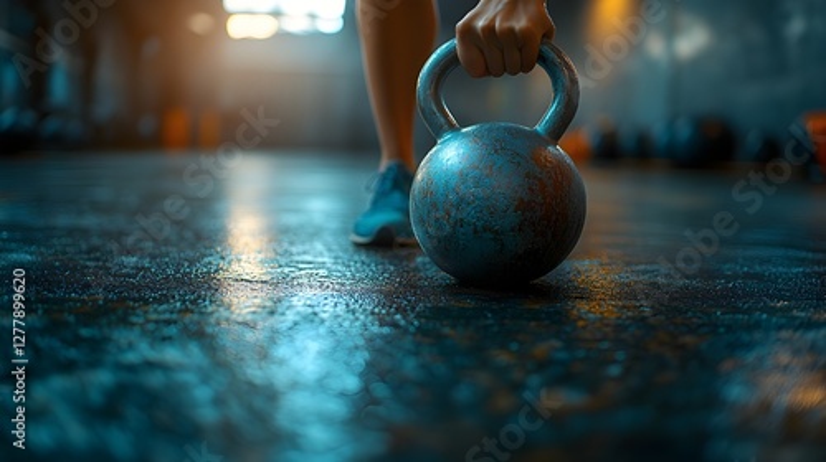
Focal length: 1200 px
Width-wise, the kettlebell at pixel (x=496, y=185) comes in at 19 cm.
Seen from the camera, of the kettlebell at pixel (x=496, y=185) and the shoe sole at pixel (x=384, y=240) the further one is the shoe sole.
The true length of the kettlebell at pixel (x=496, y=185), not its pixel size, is 28 cm.
